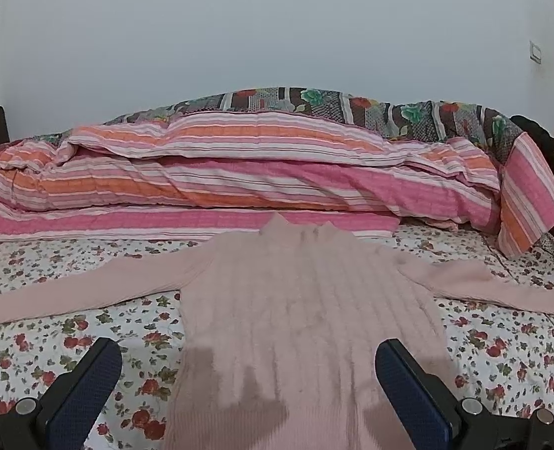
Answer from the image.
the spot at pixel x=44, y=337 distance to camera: 11.9 inches.
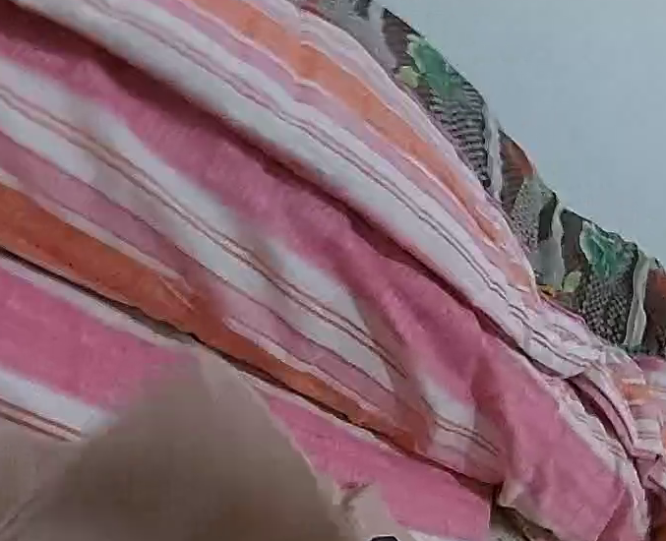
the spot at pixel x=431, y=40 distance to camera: 21.6 inches.
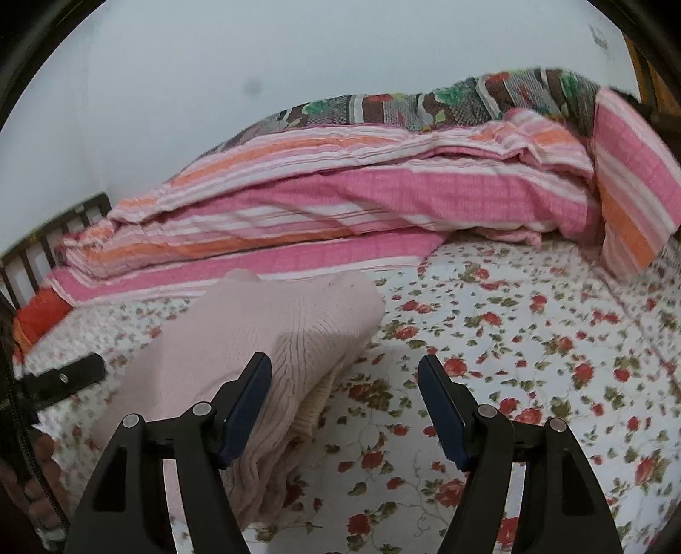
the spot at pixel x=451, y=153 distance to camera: 13.3 inches.
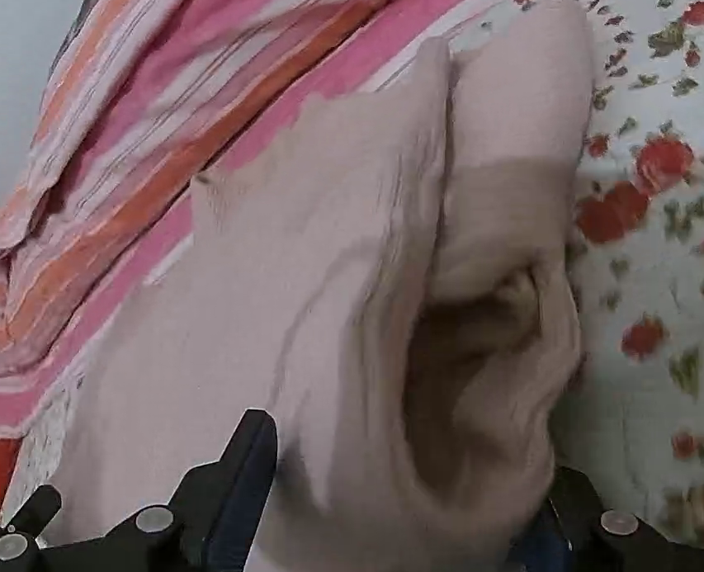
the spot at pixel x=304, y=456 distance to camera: 4.1 inches.
